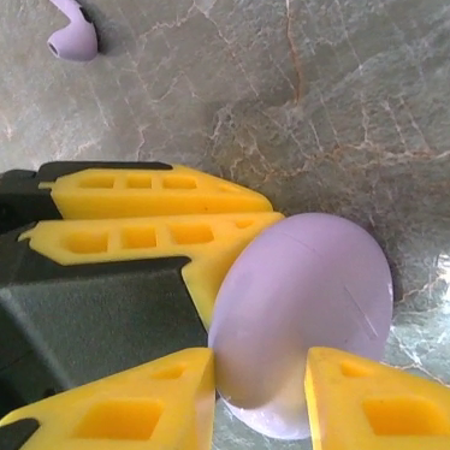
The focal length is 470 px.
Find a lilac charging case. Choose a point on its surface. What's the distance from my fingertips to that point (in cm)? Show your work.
Where the fingertips would meet: pixel (261, 366), depth ≈ 9.3 cm
Lilac charging case: pixel (303, 308), depth ≈ 9.4 cm
Ahead = object depth − fingertip depth = 9.4 − 9.3 = 0.1 cm
Right of the fingertips ≈ 0.8 cm
Down from the fingertips ≈ -1.1 cm
Straight-line distance = √(ahead² + right² + down²) = √(0.1² + 0.8² + (-1.1)²) = 1.4 cm
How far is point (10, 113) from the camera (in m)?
0.261
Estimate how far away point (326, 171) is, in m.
0.120
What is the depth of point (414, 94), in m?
0.097
